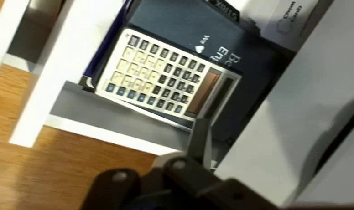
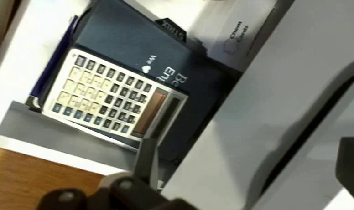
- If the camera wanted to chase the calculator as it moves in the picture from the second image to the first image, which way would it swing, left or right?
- right
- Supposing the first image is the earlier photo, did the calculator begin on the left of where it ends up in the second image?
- no
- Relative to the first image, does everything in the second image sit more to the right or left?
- left
